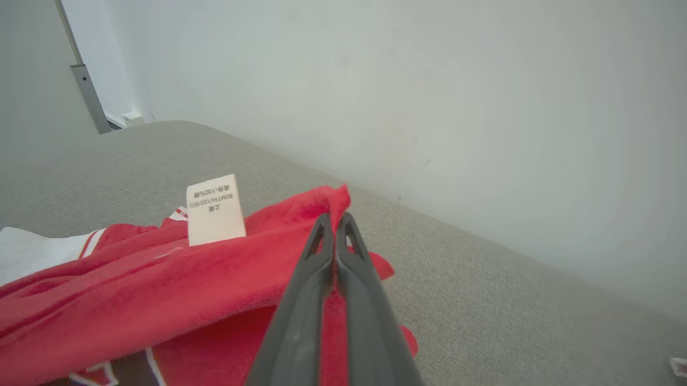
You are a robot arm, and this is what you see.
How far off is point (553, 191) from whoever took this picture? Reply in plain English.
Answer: 0.40m, roughly.
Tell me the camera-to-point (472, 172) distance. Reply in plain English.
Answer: The camera is 0.45m from point (472, 172).
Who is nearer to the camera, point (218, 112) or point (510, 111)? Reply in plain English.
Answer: Point (510, 111) is the nearer one.
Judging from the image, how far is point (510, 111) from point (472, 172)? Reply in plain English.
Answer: About 0.11m.
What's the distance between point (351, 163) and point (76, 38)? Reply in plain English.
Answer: My estimate is 1.06m.
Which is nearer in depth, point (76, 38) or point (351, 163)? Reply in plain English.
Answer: I'd say point (351, 163).
